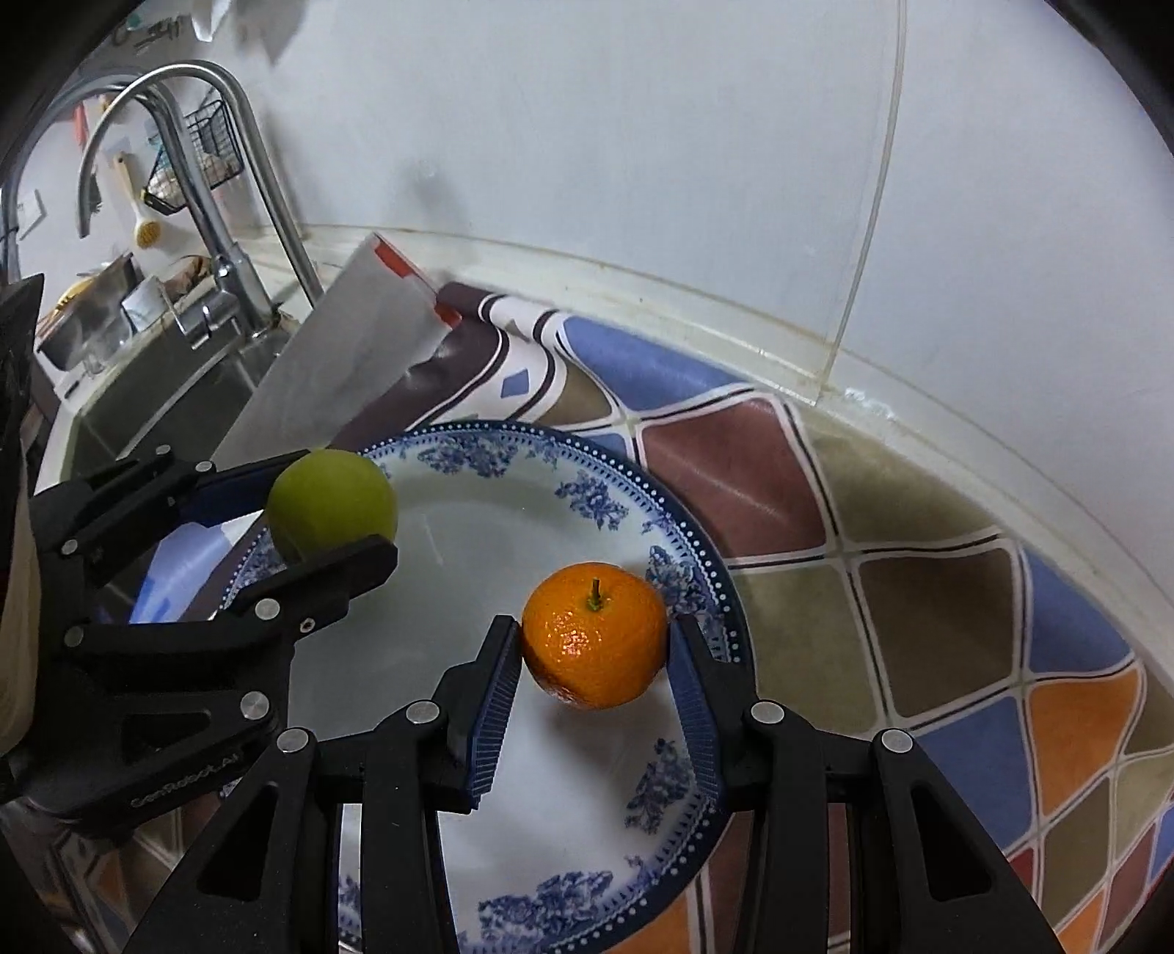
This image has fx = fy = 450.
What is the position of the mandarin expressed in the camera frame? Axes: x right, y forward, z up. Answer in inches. (0.0, 4.0, -1.2)
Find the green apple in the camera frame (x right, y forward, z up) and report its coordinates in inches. (-3.3, 5.0, 0.0)
